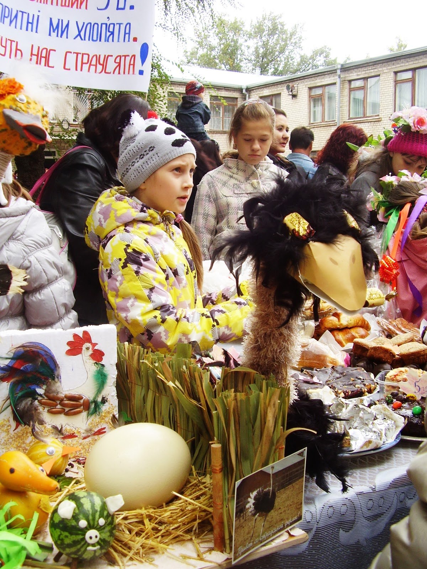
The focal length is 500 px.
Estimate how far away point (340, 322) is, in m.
2.104
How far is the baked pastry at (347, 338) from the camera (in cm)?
207.0
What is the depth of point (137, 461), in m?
0.945
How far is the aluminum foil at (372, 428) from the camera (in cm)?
132.1
